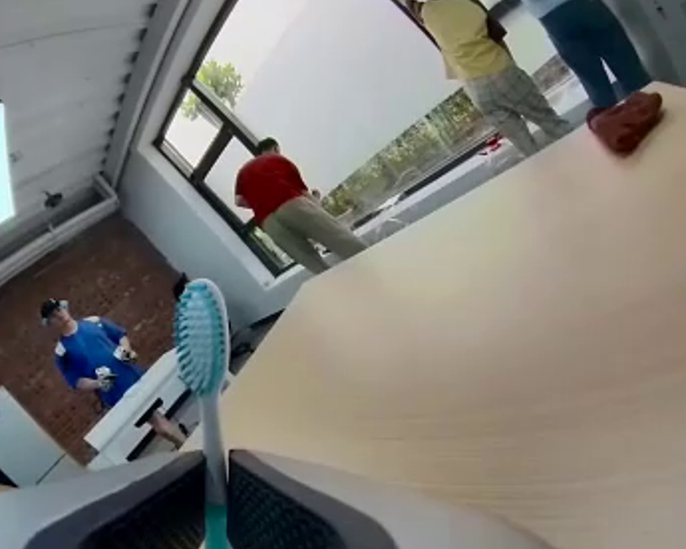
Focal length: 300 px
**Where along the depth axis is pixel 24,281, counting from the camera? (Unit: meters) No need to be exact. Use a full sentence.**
Pixel 24,281 sits 1.94 m from the camera.

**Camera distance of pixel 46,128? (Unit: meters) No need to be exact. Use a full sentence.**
Measured from the camera, pixel 46,128 is 1.47 m away.

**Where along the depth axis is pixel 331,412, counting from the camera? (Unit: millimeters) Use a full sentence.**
The camera sees pixel 331,412 at a depth of 359 mm.

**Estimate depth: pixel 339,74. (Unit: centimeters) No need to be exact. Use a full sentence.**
The camera sees pixel 339,74 at a depth of 208 cm.

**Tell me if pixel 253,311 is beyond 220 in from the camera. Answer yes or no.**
no

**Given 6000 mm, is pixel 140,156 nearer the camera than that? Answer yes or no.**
yes

